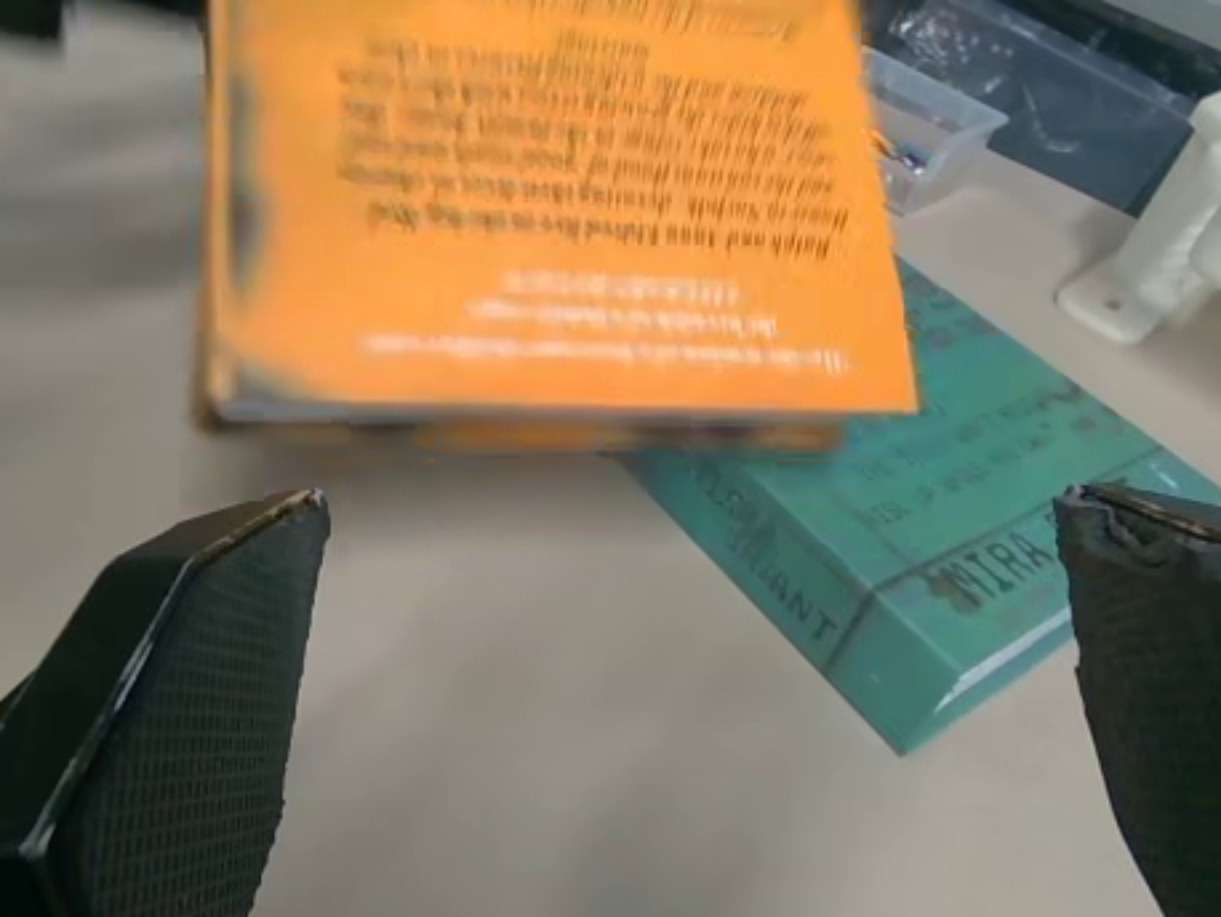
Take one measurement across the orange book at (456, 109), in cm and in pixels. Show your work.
True size: about 15.3 cm
Opposite edges: (211, 109), (867, 109)
Size in pixels = 867 - 211 = 656 px
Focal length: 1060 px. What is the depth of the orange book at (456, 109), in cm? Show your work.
Distance from the camera = focal length * true size / size in pixels = 1060 * 15.3 / 656 = 24.7 cm
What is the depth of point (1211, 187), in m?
0.45
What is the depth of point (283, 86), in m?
0.21
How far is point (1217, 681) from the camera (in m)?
0.07
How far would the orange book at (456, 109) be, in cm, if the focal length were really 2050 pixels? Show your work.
Distance from the camera = focal length * true size / size in pixels = 2050 * 15.3 / 656 = 47.8 cm
